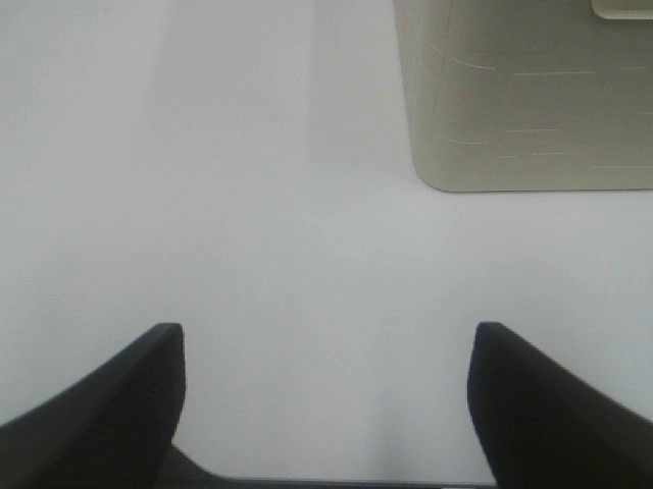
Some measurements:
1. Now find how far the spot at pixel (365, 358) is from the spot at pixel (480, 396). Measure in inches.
approximately 9 inches
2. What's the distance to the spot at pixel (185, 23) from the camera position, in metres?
approximately 0.53 metres
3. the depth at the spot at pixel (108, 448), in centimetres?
approximately 8 centimetres
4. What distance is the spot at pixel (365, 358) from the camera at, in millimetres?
approximately 335 millimetres
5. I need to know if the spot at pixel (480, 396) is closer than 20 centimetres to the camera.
yes
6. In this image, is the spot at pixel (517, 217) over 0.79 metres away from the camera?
no
